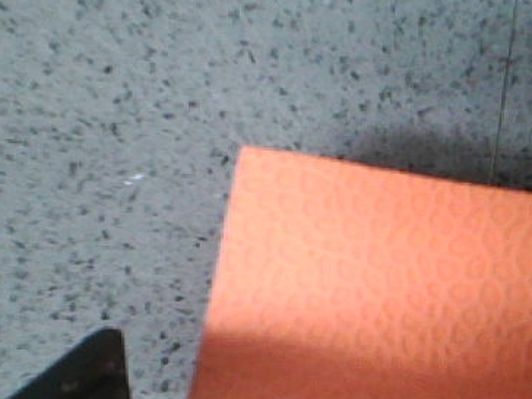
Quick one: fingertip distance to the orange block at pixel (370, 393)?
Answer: approx 0.5 centimetres
